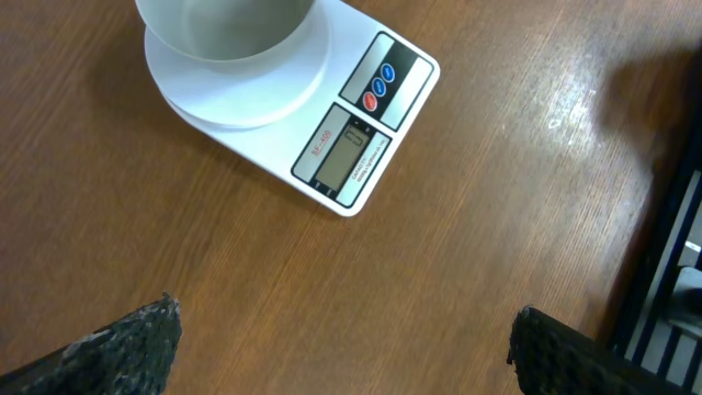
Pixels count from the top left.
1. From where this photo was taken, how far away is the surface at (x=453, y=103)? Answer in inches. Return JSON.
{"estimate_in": 12.2}
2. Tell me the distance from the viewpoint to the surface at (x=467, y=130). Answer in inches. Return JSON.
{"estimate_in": 12.1}
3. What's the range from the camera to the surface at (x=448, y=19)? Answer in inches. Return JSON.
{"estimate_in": 12.6}
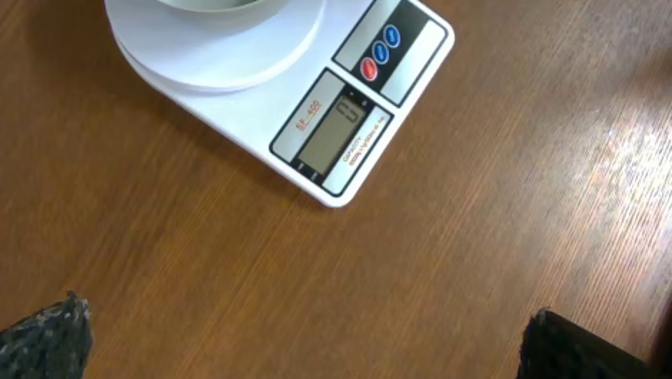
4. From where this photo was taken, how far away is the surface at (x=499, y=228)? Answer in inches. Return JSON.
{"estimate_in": 12.5}
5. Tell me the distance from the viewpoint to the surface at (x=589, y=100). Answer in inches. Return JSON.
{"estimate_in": 13.3}
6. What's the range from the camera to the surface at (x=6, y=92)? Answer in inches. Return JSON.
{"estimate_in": 12.1}
